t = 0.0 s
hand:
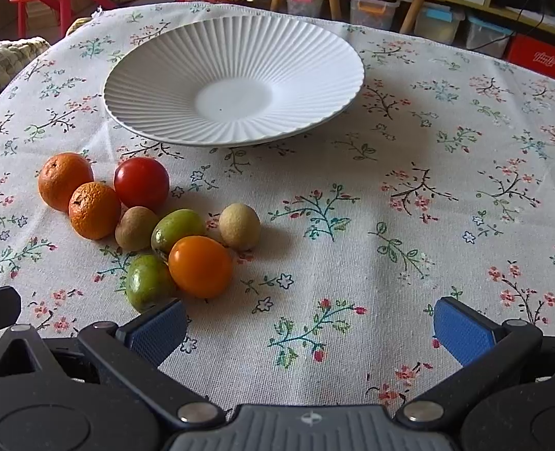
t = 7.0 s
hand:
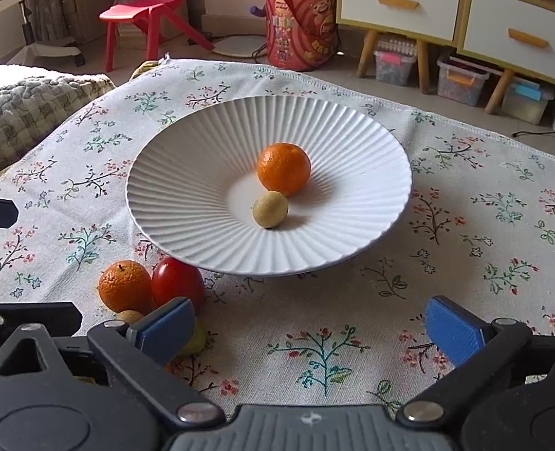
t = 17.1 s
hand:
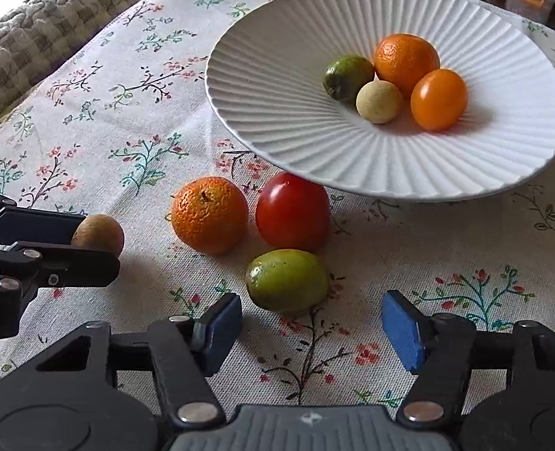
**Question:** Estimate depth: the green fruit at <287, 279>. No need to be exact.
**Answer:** 15 centimetres

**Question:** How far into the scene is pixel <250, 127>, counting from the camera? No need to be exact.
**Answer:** 17 centimetres

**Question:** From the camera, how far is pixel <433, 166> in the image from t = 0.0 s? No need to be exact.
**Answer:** 27 centimetres

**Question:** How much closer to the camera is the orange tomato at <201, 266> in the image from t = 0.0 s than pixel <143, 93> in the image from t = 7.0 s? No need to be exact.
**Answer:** 24 centimetres

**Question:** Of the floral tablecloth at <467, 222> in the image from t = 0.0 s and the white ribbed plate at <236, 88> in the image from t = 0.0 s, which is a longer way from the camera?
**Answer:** the white ribbed plate

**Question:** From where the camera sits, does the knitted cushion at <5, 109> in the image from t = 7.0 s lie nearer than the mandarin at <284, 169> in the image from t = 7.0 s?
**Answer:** no

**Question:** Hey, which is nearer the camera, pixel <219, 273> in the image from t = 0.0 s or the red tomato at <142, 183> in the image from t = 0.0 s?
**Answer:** pixel <219, 273> in the image from t = 0.0 s

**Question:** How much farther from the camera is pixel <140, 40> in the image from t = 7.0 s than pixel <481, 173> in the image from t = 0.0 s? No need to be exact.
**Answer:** 120 centimetres

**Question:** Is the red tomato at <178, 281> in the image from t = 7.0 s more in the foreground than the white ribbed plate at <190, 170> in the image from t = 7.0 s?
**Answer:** yes

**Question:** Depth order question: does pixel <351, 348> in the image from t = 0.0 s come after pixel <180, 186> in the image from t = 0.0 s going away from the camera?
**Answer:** no

